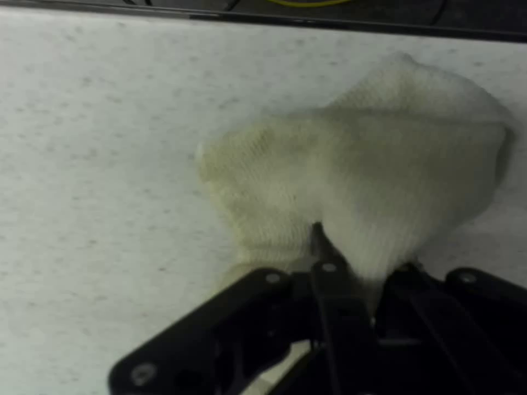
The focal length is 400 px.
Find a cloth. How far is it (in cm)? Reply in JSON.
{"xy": [379, 165], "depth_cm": 14.2}
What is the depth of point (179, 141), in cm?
17.5
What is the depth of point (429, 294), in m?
0.105
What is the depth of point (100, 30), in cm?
15.7
